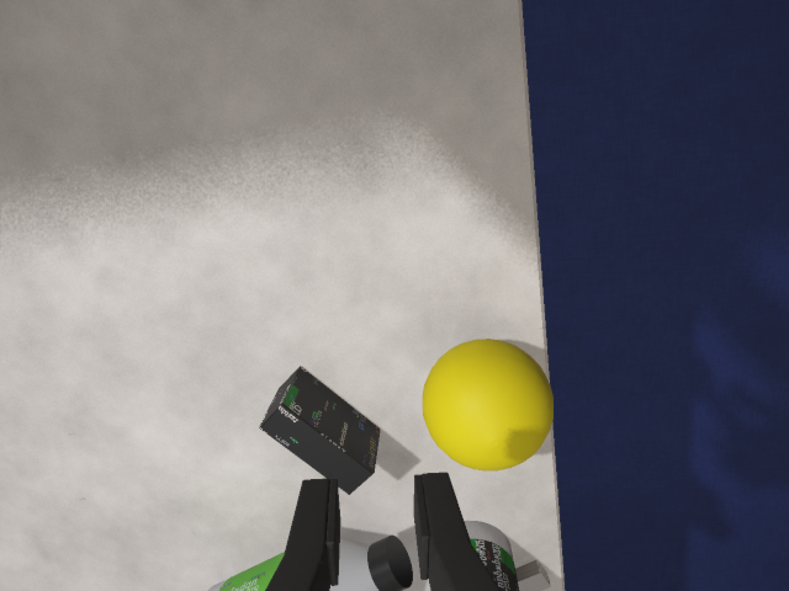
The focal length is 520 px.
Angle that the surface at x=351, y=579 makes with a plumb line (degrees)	34
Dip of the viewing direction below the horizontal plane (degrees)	69
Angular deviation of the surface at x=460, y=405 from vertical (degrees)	51
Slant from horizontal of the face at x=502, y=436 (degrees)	9
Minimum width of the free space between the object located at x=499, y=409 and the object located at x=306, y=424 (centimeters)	3.8
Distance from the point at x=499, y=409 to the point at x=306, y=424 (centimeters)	10.0
